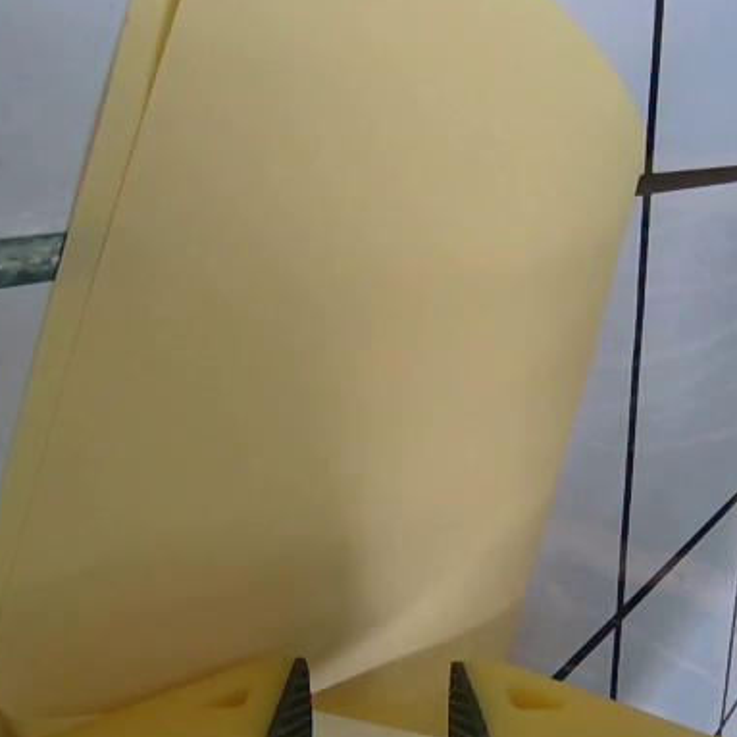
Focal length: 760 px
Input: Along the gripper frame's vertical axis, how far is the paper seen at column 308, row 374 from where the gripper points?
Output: It's 0.036 m up.
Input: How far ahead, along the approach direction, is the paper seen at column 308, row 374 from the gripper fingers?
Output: About 0.015 m, forward only.
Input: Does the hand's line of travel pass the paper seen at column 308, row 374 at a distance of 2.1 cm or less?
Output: No.
